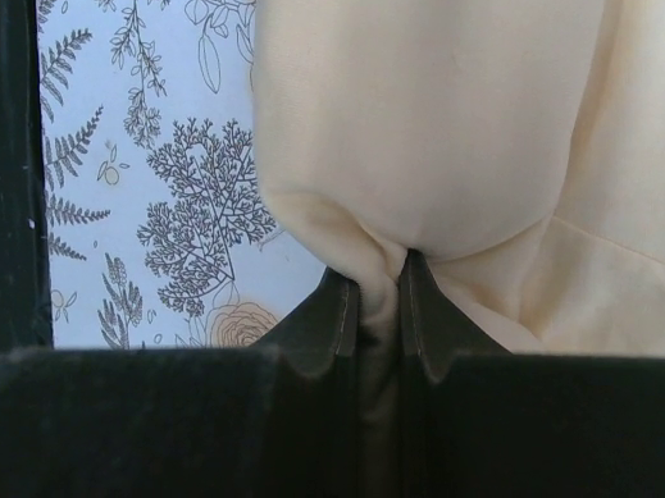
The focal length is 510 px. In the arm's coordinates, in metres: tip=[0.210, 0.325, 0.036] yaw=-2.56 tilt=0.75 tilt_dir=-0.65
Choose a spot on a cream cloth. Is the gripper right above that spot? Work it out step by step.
Cream cloth: pixel (441, 23)
Going straight down, the gripper lands at: (401, 245)
Gap right in the picture ~ 0.018 m
Gap up in the picture ~ 0.066 m
Picture right, in the arm's axes = (cos(yaw), sin(yaw)) = (cos(-2.56), sin(-2.56)) = (-0.836, -0.549)
Picture up, in the arm's axes = (-sin(yaw), cos(yaw)) = (0.549, -0.836)
Move = gap right * picture right + gap up * picture up = 0.018 * (-0.836, -0.549) + 0.066 * (0.549, -0.836) = (0.021, -0.065) m
Target = tip + move = (0.210, 0.325) + (0.021, -0.065) = (0.231, 0.260) m
Distance to move = sqrt(0.021**2 + (-0.065)**2) = 0.068 m
Lined up (within 0.02 m)? 0.068 >= 0.02, so no
